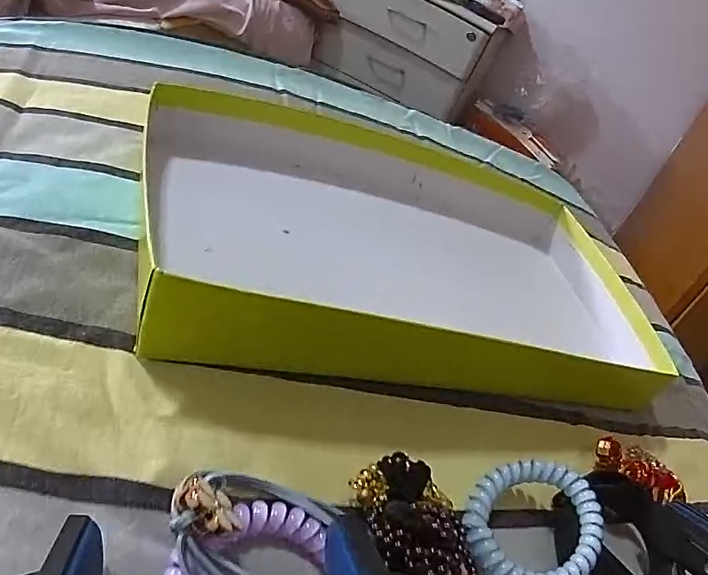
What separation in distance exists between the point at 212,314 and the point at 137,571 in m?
0.074

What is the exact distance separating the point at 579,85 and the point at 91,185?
5.567 ft

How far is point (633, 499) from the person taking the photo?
201 millimetres

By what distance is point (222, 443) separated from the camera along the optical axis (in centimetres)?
15.0

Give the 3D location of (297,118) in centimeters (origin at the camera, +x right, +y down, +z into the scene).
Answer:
(-2.6, -9.0, 28.0)

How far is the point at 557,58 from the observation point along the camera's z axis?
1537mm

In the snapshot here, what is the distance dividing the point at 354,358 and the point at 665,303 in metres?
1.060

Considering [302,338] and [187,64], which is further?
[187,64]

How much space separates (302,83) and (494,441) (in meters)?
0.310

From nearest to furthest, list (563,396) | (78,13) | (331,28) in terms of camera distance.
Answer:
(563,396) < (78,13) < (331,28)

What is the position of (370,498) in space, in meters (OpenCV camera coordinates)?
(0.007, 0.061, 0.152)

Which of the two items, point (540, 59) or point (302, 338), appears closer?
point (302, 338)

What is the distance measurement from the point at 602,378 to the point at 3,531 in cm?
24.7

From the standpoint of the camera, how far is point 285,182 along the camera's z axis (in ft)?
0.901

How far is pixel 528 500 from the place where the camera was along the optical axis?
7.59 inches

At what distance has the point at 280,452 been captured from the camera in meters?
0.158

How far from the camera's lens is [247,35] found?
1.048 meters

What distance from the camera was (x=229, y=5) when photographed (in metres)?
0.969

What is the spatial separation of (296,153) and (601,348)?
21.2 cm

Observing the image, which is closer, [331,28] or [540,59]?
[331,28]

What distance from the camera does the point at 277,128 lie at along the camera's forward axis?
27.9 centimetres

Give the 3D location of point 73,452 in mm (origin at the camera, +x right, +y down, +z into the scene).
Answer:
(-73, 43, 125)

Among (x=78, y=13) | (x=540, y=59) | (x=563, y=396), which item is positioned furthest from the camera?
(x=540, y=59)
